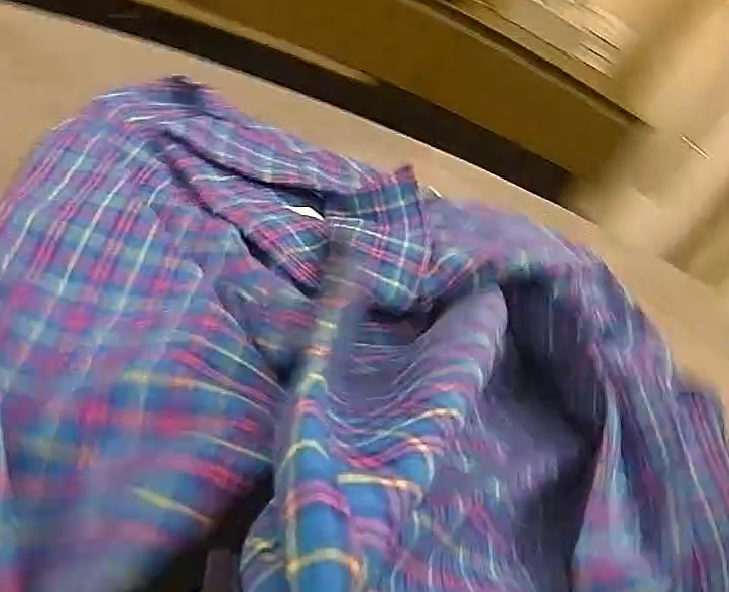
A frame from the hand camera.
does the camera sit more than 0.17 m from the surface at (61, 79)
yes
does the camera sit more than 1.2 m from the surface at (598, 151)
yes
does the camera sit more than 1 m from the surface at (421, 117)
yes
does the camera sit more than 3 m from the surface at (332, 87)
no
